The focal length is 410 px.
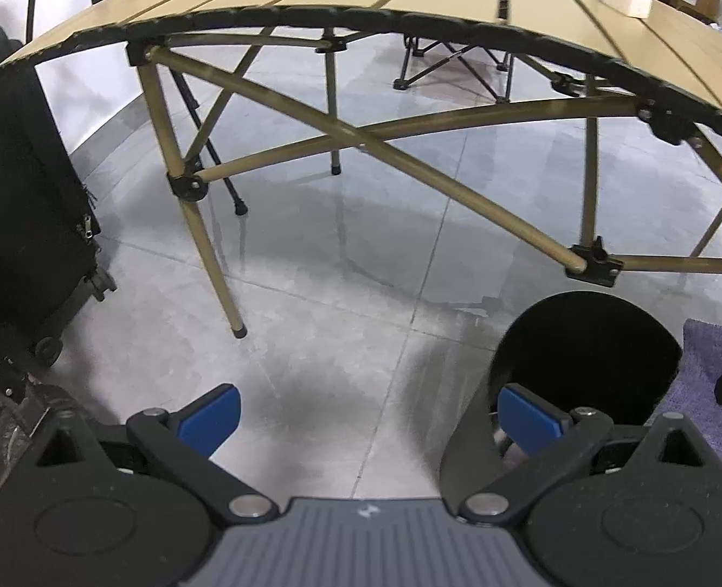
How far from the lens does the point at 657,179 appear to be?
87.7 cm

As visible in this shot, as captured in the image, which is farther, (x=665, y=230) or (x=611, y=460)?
(x=665, y=230)

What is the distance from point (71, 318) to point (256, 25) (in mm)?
729

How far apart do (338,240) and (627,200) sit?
709mm

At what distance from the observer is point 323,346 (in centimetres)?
61.8

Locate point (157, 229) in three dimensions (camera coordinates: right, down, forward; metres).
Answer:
(-0.436, -0.135, 0.782)

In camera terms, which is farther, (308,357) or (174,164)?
(308,357)

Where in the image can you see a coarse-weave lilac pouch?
[701, 387]

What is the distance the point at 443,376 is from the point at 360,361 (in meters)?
0.125

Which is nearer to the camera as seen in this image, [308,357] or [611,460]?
[611,460]

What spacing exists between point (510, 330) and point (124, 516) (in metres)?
0.304

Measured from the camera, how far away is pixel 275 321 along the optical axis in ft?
2.117

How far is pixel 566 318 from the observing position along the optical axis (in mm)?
351

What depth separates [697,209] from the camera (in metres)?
0.814

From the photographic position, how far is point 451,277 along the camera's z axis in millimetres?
690

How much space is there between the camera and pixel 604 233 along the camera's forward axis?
753mm

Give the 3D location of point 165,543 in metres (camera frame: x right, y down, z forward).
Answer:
(-0.029, 0.037, 0.046)

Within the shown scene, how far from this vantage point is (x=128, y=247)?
2.475 ft
